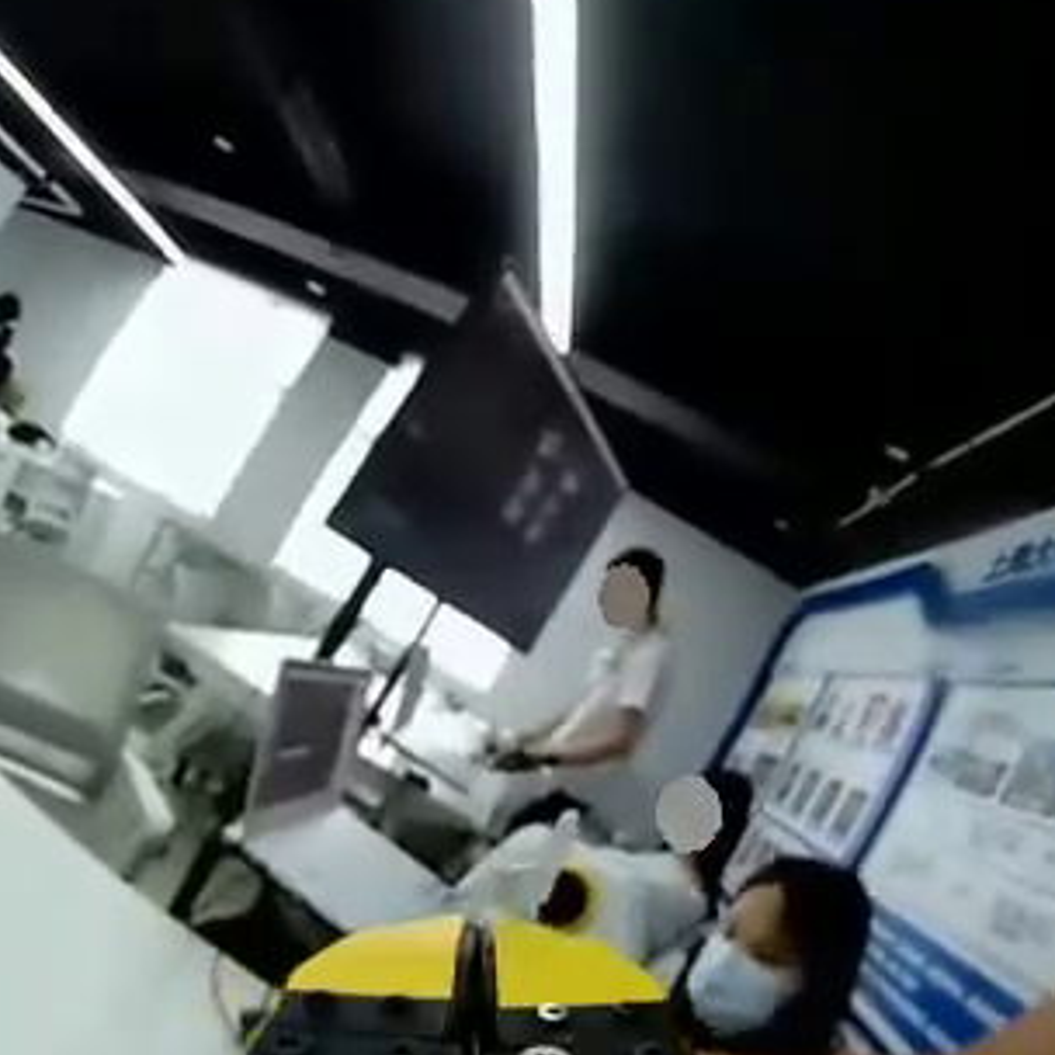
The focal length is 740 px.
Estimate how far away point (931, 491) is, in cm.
274.1
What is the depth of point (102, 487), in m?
4.307
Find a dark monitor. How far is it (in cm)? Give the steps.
Position in the image: (491, 484)
Endpoints: (426, 588), (565, 372)
Apparent size = √((565 − 426)² + (588 − 372)²) = 257 px
Real size ≈ 33.9 cm
Depth = focal length × real size / apparent size = 740 × 33.9 / 257 = 97.6 cm
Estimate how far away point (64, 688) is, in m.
1.397
